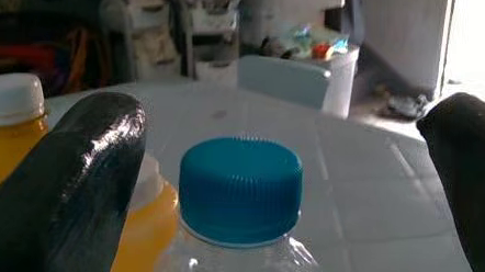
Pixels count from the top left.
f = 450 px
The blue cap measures 3 cm across.
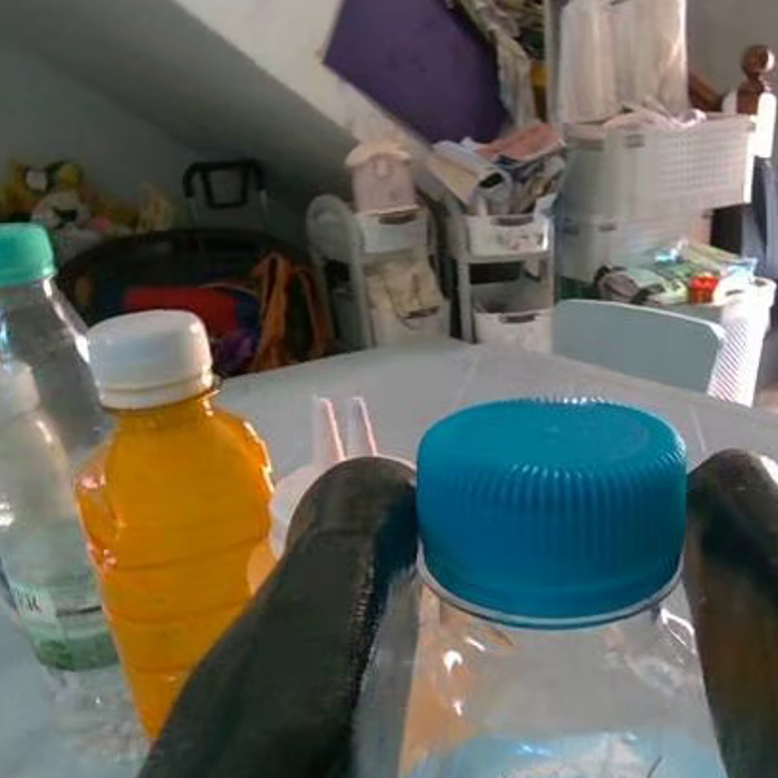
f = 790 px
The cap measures 3 cm across.
